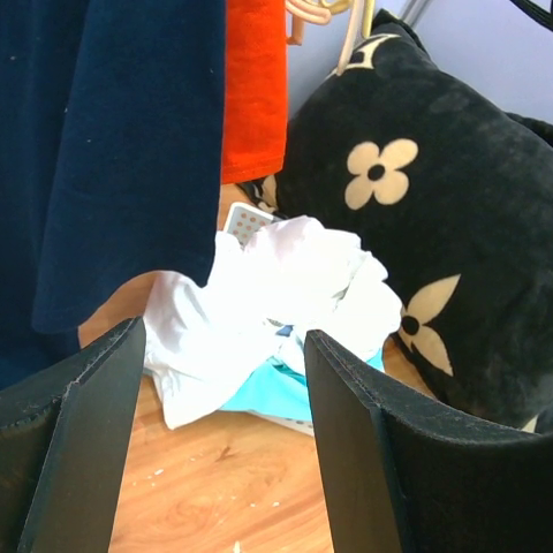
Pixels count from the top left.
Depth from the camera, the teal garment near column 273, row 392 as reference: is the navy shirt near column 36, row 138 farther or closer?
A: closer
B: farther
A: closer

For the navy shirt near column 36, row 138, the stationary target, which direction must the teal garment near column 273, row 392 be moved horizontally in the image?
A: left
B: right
A: left

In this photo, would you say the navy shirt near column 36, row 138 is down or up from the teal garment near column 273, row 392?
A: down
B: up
B: up

